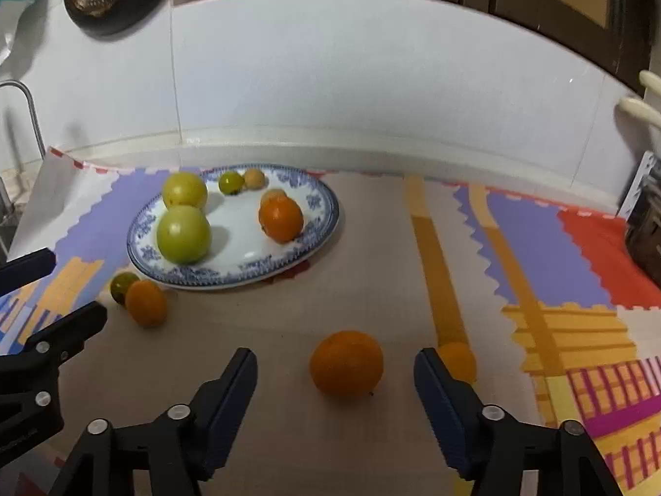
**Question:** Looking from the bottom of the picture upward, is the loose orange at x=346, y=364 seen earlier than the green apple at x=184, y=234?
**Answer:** yes

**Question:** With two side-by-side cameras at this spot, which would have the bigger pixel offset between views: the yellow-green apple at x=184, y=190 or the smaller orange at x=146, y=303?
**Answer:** the smaller orange

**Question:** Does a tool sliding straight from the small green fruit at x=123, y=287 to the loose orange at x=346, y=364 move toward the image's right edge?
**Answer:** yes

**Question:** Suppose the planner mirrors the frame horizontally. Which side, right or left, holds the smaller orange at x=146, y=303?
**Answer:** right

